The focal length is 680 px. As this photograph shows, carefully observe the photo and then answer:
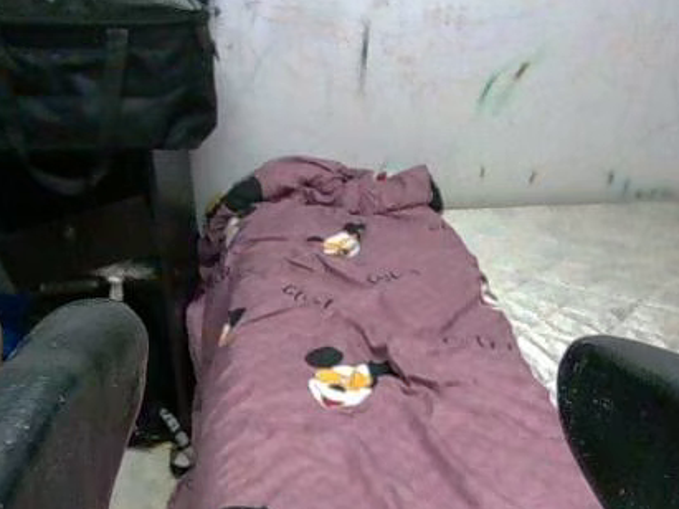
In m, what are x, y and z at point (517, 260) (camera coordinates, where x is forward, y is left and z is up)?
(1.221, -0.317, -0.013)

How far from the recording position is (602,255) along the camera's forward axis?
4.064 ft

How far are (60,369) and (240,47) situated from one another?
138.0 cm

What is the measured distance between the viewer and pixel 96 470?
3.17 inches

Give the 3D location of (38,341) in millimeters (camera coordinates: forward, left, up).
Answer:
(79, 36, -11)

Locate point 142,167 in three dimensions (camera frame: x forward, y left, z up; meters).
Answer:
(1.109, 0.325, 0.141)

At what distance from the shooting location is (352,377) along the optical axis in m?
0.85

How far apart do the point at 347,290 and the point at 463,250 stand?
255mm

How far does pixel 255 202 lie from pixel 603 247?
682mm

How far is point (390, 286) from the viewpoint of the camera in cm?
106.0

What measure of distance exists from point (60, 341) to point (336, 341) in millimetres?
857

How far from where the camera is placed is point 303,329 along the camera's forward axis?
37.83 inches

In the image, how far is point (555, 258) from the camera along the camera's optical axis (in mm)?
1226

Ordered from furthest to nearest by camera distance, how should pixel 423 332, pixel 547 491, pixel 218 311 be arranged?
pixel 218 311
pixel 423 332
pixel 547 491

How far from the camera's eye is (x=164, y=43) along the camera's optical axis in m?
1.03

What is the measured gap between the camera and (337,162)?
148.3cm

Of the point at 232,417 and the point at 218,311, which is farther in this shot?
the point at 218,311

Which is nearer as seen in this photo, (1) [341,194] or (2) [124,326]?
(2) [124,326]

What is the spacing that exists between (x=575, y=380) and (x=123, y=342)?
65 mm

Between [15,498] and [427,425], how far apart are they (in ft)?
2.35

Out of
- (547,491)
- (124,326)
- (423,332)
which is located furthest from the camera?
(423,332)

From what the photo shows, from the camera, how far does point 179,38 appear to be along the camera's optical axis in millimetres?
1042

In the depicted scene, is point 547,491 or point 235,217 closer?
point 547,491
